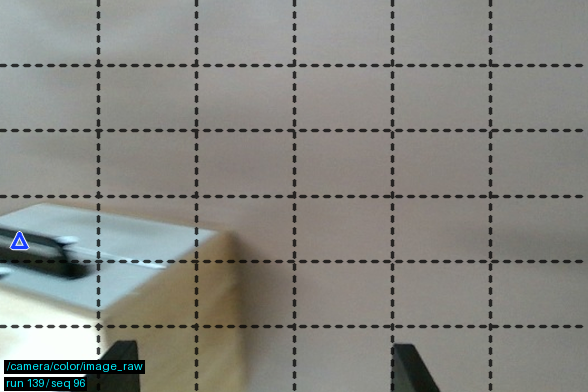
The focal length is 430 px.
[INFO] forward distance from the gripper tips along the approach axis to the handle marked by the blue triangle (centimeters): 30.7
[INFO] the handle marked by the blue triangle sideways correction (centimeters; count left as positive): 29.2
